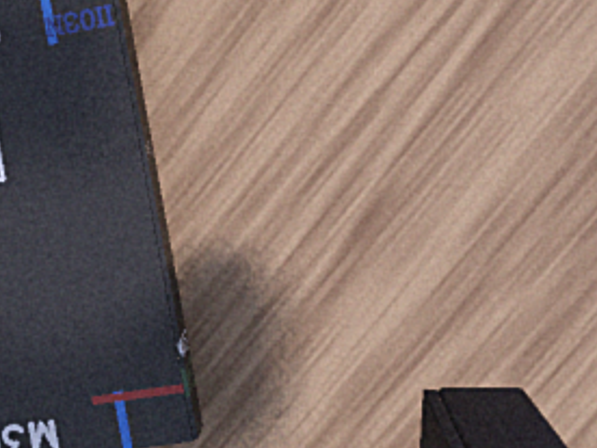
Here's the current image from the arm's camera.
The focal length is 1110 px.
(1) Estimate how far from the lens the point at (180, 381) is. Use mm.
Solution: Its depth is about 226 millimeters.
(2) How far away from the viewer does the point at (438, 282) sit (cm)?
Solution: It's roughly 23.2 centimeters from the lens.
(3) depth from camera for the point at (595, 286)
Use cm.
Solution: The point at (595, 286) sits about 23.1 centimeters away.
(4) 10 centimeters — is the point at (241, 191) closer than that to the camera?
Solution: No.
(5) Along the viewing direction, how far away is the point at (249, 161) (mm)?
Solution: The camera is 229 millimeters from the point at (249, 161).
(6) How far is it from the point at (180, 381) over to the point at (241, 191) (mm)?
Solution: Around 41 millimeters, point to point.
